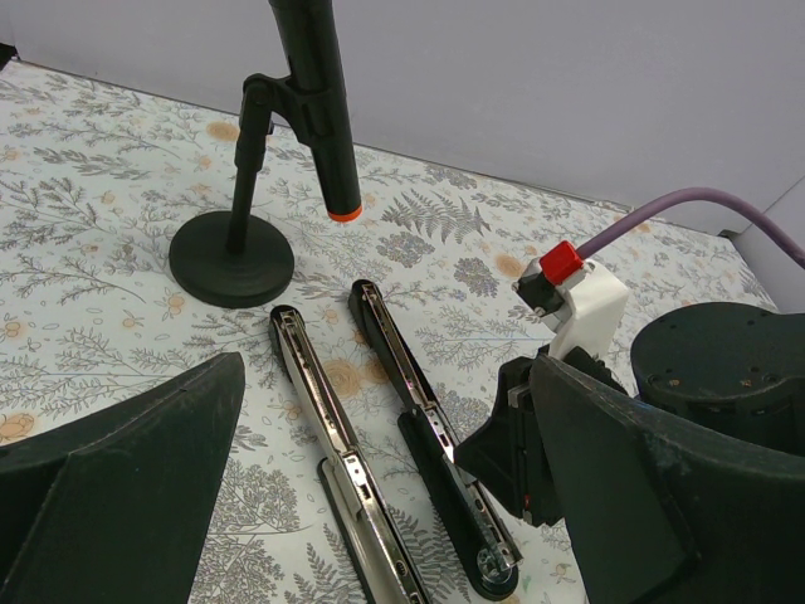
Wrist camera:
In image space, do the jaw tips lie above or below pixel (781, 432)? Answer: The jaw tips appear above pixel (781, 432) in the image.
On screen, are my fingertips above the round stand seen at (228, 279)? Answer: No.
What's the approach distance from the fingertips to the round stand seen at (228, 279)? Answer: Estimated 21.9 centimeters.
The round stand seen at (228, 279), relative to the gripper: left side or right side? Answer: Left, no doubt.
